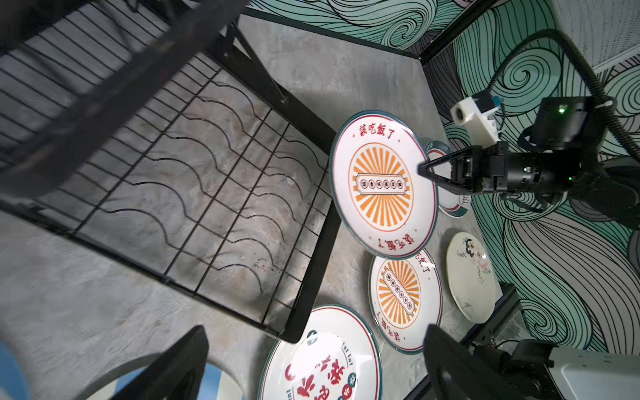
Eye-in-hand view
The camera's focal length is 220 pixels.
Input: Please report the left/right offset of the orange sunburst at (380,186) from the gripper. A rough figure will do.
Output: Right by 92 millimeters
